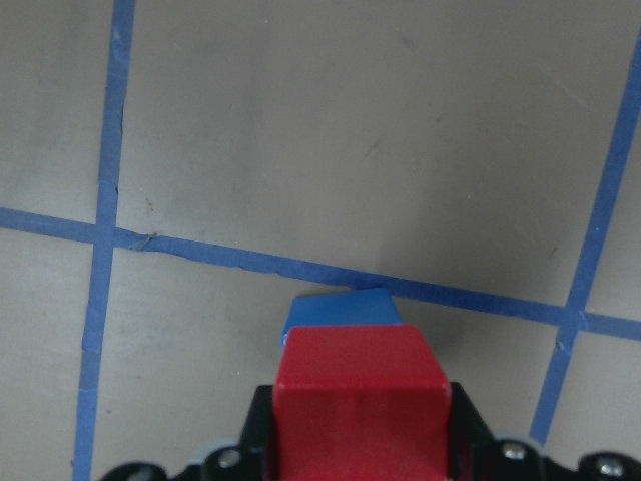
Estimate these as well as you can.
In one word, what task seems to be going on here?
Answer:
Stacking
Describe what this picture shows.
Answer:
A black gripper holds a red block above a blue block on a grey surface marked with lines of blue tape.
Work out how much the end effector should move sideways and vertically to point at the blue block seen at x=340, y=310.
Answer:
0.5 centimetres left and 2.3 centimetres up
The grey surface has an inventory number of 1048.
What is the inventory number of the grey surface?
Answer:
It is 1048.
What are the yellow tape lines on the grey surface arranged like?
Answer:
The tape lines are blue, not yellow, and they cross like a grid.
